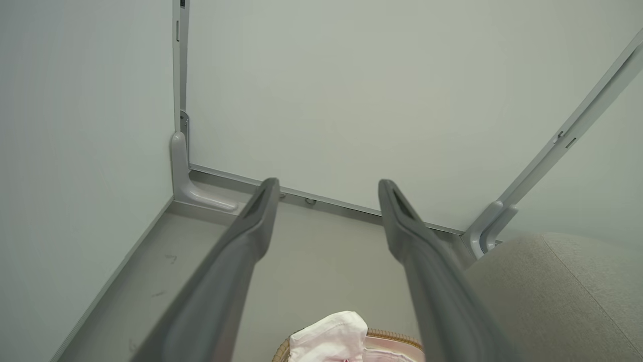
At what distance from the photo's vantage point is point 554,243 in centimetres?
48.0

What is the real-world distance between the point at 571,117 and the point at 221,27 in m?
0.891

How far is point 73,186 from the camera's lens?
0.281 meters

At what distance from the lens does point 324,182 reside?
732mm

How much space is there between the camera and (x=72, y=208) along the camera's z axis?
28.9cm

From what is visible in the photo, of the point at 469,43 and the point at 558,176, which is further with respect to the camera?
the point at 558,176

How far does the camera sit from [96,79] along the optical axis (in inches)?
10.78

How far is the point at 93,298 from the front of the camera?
370 mm

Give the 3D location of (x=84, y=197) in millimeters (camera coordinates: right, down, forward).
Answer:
(-310, 33, 305)

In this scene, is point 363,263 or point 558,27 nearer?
point 558,27

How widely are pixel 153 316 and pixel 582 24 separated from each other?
1.060m

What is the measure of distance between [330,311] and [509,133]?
0.649m

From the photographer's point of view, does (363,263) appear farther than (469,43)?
Yes

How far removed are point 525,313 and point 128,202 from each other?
752 millimetres

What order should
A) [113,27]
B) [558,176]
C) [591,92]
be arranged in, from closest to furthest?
[113,27]
[591,92]
[558,176]

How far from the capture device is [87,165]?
297 mm

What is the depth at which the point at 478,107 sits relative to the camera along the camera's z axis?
23.54 inches

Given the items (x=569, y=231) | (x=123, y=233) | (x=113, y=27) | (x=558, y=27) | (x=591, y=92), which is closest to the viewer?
(x=113, y=27)

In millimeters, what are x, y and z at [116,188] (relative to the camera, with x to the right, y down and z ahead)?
(-318, 26, 367)

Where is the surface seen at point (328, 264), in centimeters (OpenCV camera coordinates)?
(1.9, 25.3, 66.9)

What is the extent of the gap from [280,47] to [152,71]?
0.839ft

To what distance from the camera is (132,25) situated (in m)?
0.305

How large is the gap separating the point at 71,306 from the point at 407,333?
64.7cm
